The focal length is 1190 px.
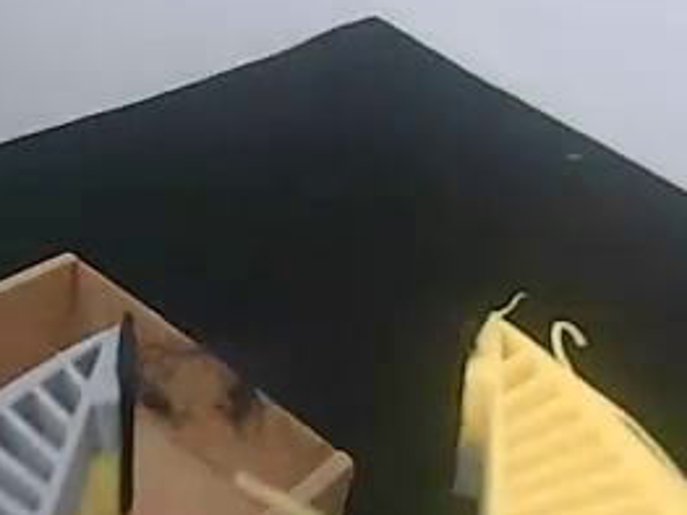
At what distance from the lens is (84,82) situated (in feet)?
3.596

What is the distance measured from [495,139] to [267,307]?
0.229m

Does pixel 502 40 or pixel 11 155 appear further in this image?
pixel 502 40

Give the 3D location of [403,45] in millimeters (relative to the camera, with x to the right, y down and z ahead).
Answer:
(42, -146, 815)

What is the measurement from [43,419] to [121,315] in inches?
15.28

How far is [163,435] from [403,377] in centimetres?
11.7

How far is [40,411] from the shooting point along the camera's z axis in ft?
0.359

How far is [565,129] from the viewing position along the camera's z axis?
758 millimetres

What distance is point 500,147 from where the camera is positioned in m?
0.726

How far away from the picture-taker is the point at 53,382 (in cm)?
11.4

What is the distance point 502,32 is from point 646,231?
0.167 meters

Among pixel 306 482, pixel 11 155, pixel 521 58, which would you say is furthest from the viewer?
pixel 521 58

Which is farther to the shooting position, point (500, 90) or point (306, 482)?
point (500, 90)

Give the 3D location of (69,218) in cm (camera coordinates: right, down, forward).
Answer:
(-14.0, -2.0, 59.8)

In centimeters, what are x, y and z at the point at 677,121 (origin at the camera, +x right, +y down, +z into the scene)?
(19.5, -8.0, 70.5)

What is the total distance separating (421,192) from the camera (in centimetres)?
67.5

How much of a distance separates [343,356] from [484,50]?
301 millimetres

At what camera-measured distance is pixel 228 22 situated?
3.053 ft

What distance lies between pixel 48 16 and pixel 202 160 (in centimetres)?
51.3

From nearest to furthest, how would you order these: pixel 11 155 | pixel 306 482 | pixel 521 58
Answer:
pixel 306 482 < pixel 11 155 < pixel 521 58

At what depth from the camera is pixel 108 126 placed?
2.201ft

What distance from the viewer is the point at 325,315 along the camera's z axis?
0.574 m

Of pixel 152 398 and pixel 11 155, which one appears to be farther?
pixel 11 155
